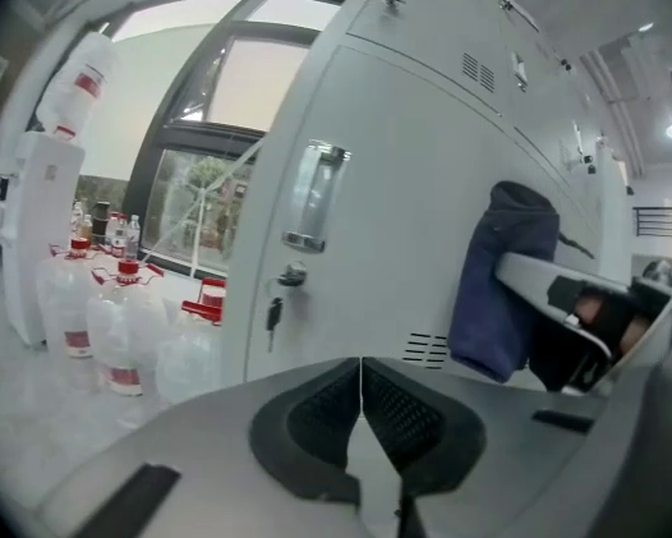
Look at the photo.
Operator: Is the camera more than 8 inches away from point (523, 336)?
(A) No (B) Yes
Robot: A
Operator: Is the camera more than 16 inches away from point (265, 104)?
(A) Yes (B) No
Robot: A
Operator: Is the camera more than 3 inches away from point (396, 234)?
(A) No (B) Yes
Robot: B
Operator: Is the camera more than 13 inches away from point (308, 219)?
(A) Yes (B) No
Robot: B
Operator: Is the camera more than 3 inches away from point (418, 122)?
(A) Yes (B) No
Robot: A
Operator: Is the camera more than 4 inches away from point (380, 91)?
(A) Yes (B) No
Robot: A
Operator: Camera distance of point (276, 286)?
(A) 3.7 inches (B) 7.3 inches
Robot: B
